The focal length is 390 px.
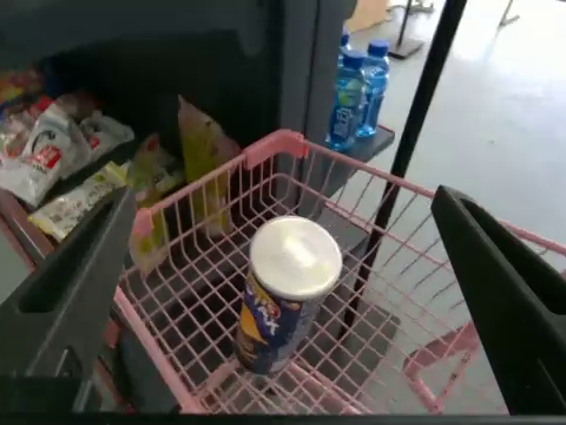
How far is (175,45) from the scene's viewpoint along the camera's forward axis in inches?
21.92

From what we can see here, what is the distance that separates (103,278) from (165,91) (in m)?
0.611

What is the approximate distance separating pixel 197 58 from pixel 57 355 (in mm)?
532

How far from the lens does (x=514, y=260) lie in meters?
0.098

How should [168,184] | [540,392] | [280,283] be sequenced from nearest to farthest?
[540,392], [280,283], [168,184]

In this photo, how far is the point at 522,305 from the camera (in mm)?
85

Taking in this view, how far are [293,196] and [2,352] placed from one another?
0.558 meters

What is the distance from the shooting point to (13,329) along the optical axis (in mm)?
70

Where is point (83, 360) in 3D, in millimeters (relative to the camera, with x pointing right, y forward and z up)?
(-44, 81, -32)

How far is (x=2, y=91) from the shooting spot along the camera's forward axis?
2.792 feet

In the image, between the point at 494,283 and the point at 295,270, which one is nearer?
the point at 494,283

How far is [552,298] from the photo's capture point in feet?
0.286

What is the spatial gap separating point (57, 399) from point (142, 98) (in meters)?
0.742

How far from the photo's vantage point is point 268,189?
22.56 inches

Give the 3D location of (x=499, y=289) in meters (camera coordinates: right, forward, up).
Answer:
(0.050, 0.093, -0.018)

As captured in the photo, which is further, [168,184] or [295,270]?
[168,184]

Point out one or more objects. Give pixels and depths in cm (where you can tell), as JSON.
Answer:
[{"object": "cart", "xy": [230, 165], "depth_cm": 46.8}, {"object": "can", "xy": [283, 295]}]

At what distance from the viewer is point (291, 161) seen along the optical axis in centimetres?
56.3
